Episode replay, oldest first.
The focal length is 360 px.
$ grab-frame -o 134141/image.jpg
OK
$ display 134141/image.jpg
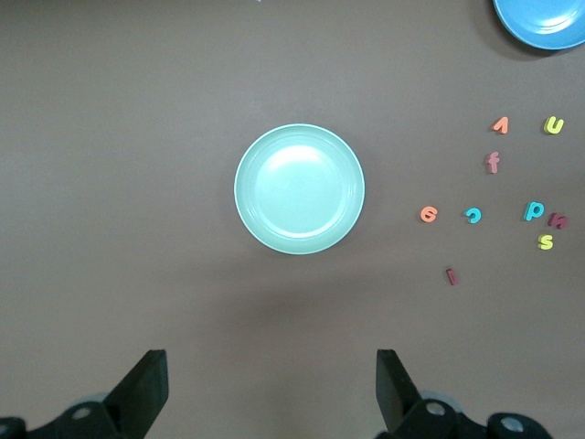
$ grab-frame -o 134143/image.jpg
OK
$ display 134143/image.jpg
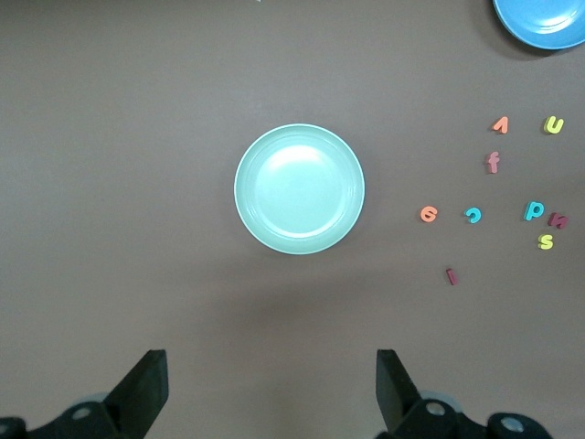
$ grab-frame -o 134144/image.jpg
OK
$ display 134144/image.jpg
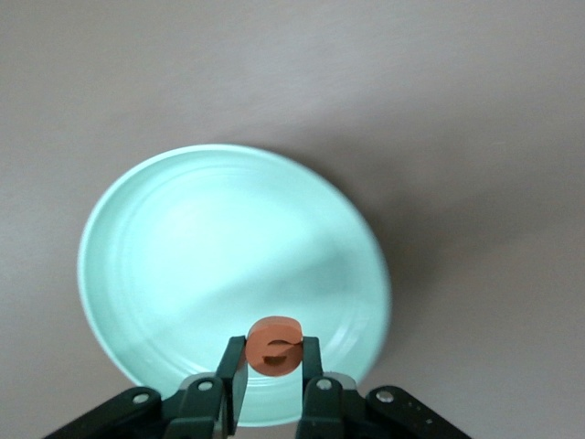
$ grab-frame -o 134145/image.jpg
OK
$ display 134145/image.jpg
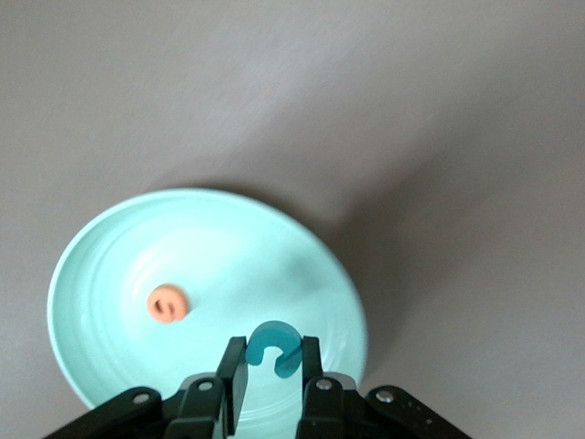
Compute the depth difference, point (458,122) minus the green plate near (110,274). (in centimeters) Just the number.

-3.0

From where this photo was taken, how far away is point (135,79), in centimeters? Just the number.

20.0

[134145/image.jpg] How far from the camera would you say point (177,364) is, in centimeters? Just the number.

24.7

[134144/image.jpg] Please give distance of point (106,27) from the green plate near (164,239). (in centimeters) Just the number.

13.1

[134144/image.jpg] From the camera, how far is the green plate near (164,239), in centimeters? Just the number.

23.6

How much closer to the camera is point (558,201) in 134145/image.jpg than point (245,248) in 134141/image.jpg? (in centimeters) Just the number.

36.7

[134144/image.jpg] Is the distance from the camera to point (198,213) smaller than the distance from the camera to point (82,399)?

Yep

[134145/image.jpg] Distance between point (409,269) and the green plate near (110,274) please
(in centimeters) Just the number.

19.3

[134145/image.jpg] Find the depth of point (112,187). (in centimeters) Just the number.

21.9

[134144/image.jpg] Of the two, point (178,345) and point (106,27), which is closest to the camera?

point (106,27)

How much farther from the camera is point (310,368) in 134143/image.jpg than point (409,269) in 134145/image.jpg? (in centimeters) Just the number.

38.1

